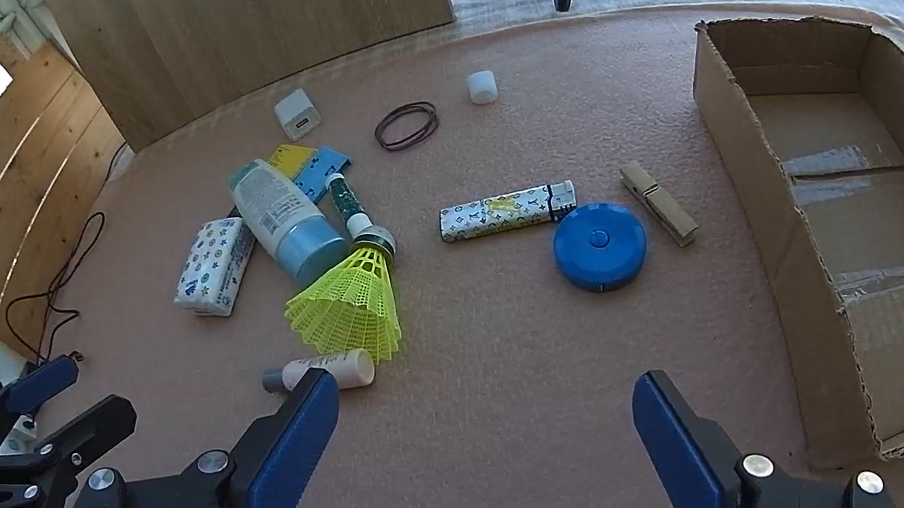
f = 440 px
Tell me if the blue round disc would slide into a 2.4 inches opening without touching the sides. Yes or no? Yes
